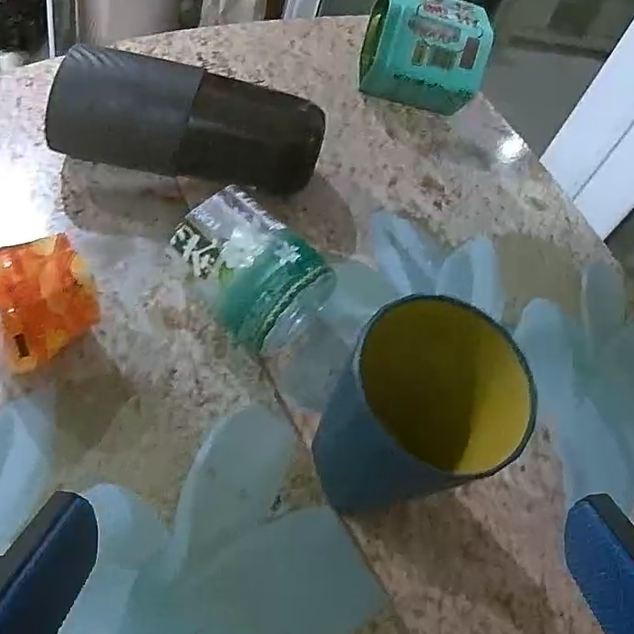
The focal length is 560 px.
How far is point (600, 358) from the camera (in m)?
0.393
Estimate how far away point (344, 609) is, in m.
0.265
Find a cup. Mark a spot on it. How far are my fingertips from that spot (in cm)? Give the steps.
Where the fingertips would meet: pixel (339, 484), depth ~ 13.1 cm
Cup: pixel (425, 412), depth ~ 27.1 cm
Forward = object depth - fingertip depth = 27.1 - 13.1 = 14.0 cm
Right of the fingertips ~ 4.2 cm
Down from the fingertips ~ 0.2 cm
Distance = sqrt(forward**2 + right**2 + down**2) = sqrt(14.0**2 + 4.2**2 + 0.2**2) = 14.6 cm
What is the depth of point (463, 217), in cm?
42.4
